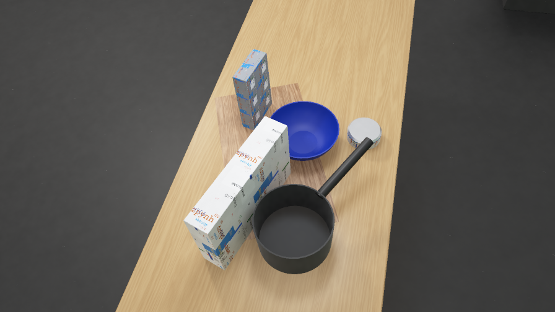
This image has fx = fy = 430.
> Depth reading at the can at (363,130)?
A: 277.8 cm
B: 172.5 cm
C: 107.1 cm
C
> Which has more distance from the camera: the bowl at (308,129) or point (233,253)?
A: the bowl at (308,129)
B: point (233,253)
A
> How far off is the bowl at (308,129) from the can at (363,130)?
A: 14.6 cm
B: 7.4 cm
A
